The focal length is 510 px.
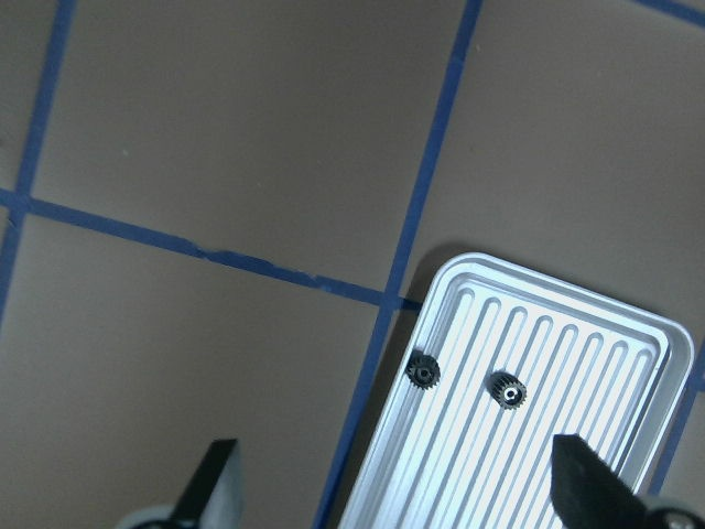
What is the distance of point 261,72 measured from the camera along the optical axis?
1.052ft

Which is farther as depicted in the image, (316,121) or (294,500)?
(294,500)

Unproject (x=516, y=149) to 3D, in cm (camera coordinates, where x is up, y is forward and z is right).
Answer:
(7.7, 34.2, 10.8)

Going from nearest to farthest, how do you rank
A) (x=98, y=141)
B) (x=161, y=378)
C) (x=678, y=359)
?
1. (x=98, y=141)
2. (x=161, y=378)
3. (x=678, y=359)

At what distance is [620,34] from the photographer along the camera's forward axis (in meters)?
0.339

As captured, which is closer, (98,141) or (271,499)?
(98,141)

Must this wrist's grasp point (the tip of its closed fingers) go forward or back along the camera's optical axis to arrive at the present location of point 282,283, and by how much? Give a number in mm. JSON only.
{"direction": "forward", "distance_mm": 180}

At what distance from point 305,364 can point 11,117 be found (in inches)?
9.44

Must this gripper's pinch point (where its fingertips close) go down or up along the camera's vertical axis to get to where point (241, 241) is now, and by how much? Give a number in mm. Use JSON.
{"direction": "up", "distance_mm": 72}

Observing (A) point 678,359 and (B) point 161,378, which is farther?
(A) point 678,359

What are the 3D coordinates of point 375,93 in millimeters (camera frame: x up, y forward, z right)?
(110, 329, 13)

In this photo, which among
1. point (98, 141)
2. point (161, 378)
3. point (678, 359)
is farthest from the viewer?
point (678, 359)

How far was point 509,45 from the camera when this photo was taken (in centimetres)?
33.3

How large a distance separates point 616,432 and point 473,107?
0.841 feet

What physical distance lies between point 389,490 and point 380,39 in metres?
0.308

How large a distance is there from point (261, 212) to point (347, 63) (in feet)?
0.358

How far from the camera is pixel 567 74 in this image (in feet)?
1.112

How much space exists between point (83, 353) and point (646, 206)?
1.290 feet

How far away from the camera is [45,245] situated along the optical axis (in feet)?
1.060

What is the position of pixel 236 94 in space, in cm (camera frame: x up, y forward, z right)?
(10.7, 32.1, -7.4)

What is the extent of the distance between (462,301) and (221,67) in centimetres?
21.7

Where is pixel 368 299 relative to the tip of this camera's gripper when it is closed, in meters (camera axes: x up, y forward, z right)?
(0.034, 0.187, -0.003)

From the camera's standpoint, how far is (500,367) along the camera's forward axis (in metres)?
0.360

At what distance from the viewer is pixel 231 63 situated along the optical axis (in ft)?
1.045

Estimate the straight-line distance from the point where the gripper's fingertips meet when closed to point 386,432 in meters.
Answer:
0.208

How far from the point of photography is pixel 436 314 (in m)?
0.350

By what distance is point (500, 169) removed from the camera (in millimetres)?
343
